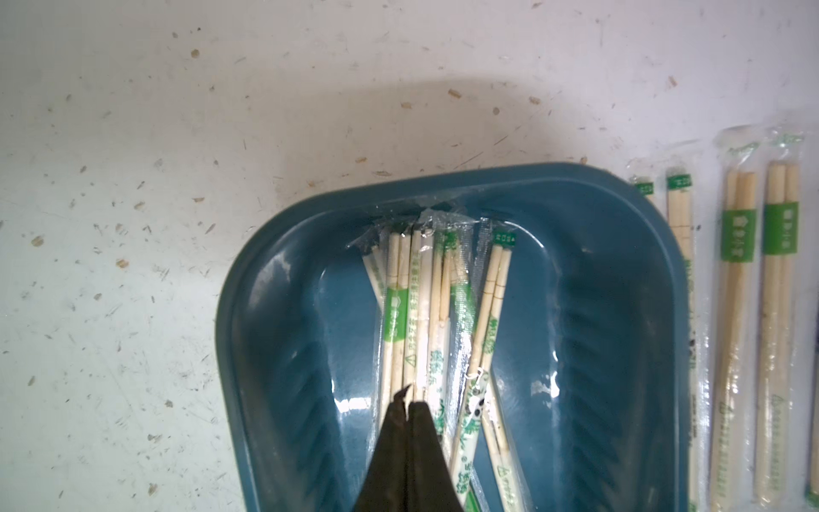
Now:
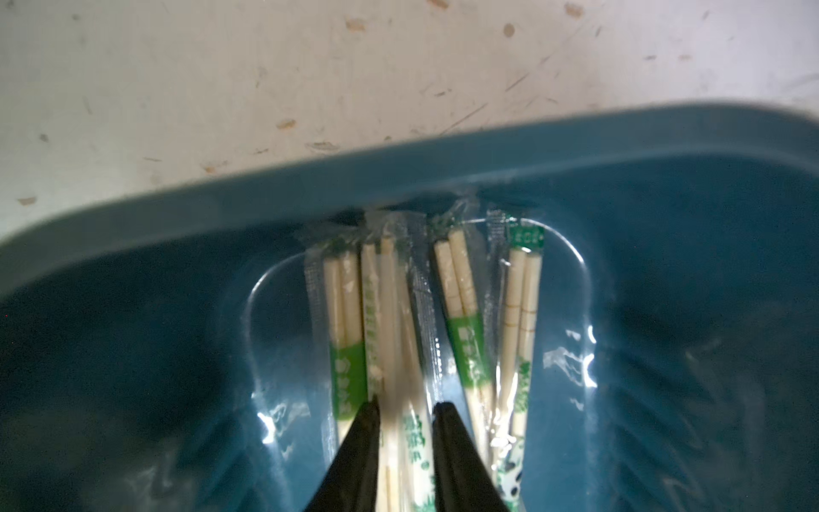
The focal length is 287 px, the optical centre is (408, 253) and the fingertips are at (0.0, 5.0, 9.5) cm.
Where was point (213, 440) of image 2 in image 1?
[298, 359]
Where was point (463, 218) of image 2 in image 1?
[467, 221]
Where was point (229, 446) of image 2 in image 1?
[307, 365]
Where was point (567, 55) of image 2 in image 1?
[531, 125]
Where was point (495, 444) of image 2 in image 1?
[469, 377]
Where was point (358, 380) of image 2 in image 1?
[403, 314]
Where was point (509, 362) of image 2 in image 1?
[483, 318]
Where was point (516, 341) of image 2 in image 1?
[490, 304]
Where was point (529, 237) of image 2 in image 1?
[505, 238]
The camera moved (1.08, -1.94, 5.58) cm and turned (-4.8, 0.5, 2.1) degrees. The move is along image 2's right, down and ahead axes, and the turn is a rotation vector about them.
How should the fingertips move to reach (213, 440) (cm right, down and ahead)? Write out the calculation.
Same point in image 1: (298, 359)
Lens distortion: small
Corrected for the turn = (298, 359) rotated by (4.8, -0.5, -2.1) degrees = (302, 337)
Shift in y = 337 - 440 = -103 px
Pixels from centre = 337 - 253 = 84 px
Depth = (focal length · move down - pixels from centre · move ahead) / shift = (287 · (-1.94) - 84 · 5.58) / (-103) = (-556.78 - 468.72) / (-103) = -1025.5 / (-103) = 10.0 cm
Right of the camera ≈ -6.8 cm
Down from the camera ≈ 6.1 cm
Offset = (right, down, depth) - fingertips = (-6.8, 6.1, 10.0) - (0.0, 5.0, 9.5) = (-6.8, 1.1, 0.5) cm
Would closing now pinch that exact spot? no
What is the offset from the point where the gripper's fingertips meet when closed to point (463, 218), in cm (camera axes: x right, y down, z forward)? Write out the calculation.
Same point in image 1: (467, 221)
Lens distortion: small
Corrected for the turn = (467, 221) rotated by (4.8, -0.5, -2.1) degrees = (463, 194)
Shift in y = 194 - 218 = -24 px
Pixels from centre = 194 - 253 = -59 px
Depth = (focal length · move down - pixels from centre · move ahead) / shift = (287 · (-1.94) - (-59) · 5.58) / (-24) = (-556.78 - (-329.22)) / (-24) = -227.56 / (-24) = 9.5 cm
Right of the camera = (x - centre x) · depth / focal length = (463 - 408) · 9.5 / 287 = 1.8 cm
Down from the camera = (y - centre y) · depth / focal length = (218 - 253) · 9.5 / 287 = -1.2 cm
Offset = (right, down, depth) - fingertips = (1.8, -1.2, 9.5) - (0.0, 5.0, 9.5) = (1.8, -6.2, 0.0) cm
Would closing now pinch that exact spot? no
